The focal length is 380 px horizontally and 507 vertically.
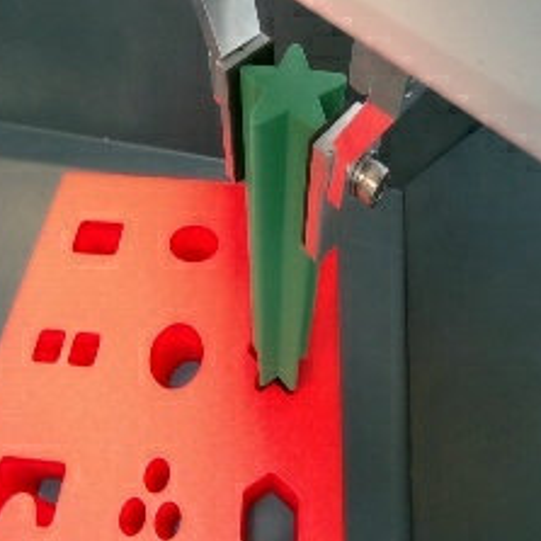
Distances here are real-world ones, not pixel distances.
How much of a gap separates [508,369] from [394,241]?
0.448 ft

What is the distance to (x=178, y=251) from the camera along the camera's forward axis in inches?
11.84

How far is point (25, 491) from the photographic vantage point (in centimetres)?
24.0

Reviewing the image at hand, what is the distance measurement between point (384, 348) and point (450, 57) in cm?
25.8

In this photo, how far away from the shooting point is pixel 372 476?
0.27m

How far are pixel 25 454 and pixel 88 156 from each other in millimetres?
246

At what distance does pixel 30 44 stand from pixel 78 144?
79 millimetres

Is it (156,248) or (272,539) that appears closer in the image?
(272,539)

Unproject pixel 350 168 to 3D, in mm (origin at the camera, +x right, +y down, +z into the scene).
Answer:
(22, -21, 103)

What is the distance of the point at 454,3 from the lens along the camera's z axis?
6.4 cm

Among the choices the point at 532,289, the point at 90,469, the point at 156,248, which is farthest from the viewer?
the point at 156,248

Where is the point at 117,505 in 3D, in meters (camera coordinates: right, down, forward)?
(-0.086, 0.100, 0.212)

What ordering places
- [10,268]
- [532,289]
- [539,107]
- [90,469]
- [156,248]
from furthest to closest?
[10,268] → [156,248] → [532,289] → [90,469] → [539,107]

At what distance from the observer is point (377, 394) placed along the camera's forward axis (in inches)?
11.49

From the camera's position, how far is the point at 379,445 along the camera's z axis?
0.28 metres

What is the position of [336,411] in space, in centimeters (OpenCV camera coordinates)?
(4.1, 6.6, 23.7)

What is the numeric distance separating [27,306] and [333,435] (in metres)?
0.22

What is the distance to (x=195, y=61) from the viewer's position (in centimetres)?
34.3

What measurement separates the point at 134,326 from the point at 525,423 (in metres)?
0.25

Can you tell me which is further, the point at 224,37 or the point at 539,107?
the point at 224,37

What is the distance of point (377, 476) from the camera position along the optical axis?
10.51 inches

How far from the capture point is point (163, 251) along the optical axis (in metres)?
0.28

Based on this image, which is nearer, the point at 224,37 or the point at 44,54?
the point at 224,37
